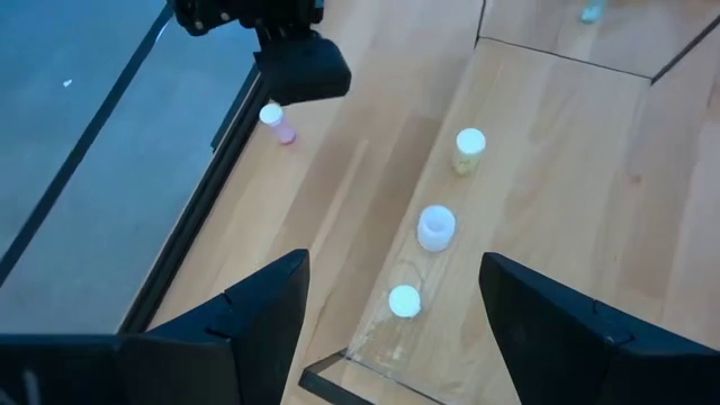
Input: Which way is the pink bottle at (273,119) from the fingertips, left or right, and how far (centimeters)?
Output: 11.8 centimeters left
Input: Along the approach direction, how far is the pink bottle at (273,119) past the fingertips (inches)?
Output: 13.6 inches
